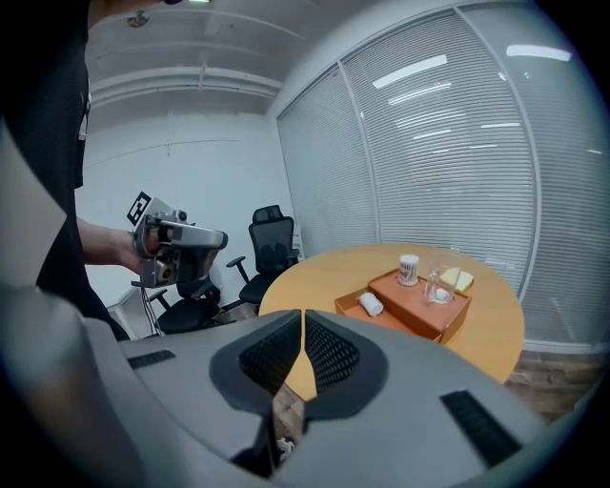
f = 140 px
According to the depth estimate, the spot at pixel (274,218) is one hundred forty-eight centimetres from the camera.
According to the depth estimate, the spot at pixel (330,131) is one hundred eleven centimetres from the camera.
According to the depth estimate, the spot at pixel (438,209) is sixty-nine centimetres from the camera.
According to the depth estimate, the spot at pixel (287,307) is forty-six centimetres from the camera.
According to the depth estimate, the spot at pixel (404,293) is thirty-two centimetres from the camera.
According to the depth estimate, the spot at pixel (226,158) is one hundred forty-seven centimetres from the camera.
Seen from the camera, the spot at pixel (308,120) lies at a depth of one hundred twenty-four centimetres.
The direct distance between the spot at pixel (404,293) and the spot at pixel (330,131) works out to one hundred thirty-seven centimetres.
